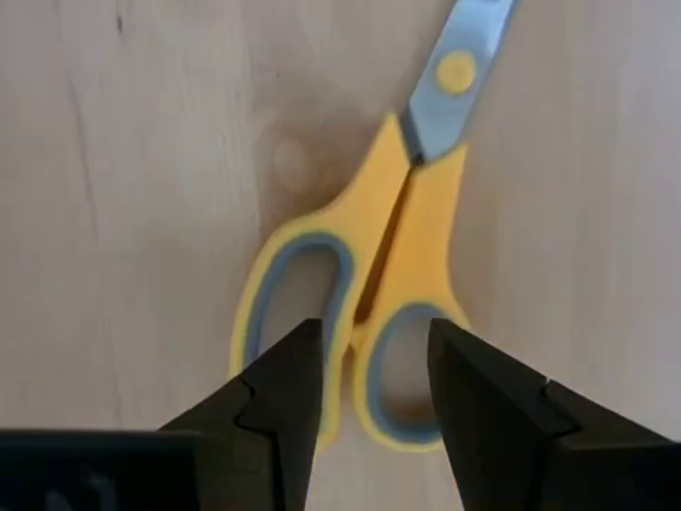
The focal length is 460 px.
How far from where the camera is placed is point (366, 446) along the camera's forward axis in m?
0.14

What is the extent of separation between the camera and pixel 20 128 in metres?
0.12

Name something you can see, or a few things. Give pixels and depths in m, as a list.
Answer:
- yellow-handled scissors (361, 320): 0.126 m

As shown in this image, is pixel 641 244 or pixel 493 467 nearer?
pixel 493 467

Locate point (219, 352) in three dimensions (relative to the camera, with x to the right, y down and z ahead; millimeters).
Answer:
(-36, 29, 135)

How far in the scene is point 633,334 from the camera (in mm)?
143

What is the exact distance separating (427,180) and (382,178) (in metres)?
0.01

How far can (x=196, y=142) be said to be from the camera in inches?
4.92

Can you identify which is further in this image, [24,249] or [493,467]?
[24,249]

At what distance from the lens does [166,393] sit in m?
0.14

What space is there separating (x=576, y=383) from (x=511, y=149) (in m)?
0.07

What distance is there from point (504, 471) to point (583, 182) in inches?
3.94

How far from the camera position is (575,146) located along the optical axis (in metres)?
0.13

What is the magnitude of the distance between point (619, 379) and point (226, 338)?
122 mm

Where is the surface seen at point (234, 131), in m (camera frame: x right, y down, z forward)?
(-0.029, -0.034, 0.125)

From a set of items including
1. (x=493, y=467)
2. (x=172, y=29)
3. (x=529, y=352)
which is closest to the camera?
(x=493, y=467)

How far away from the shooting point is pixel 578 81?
12.9cm

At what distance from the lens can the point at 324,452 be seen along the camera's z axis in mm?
142
